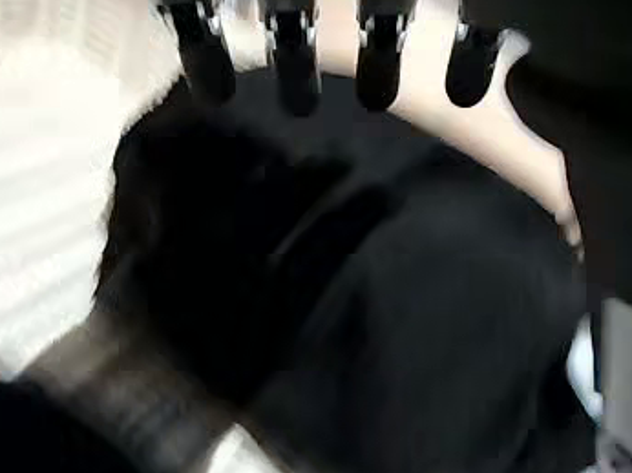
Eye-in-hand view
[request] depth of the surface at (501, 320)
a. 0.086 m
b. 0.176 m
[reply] b. 0.176 m
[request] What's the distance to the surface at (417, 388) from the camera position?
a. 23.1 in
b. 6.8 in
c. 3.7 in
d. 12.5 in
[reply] b. 6.8 in
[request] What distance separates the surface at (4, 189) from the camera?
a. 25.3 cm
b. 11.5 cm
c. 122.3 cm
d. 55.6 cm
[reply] a. 25.3 cm
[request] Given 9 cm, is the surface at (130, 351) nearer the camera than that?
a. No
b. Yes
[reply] a. No
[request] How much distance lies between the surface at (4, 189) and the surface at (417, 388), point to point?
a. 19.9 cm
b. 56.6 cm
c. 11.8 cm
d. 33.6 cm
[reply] a. 19.9 cm
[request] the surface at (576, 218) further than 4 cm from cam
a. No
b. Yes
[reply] b. Yes
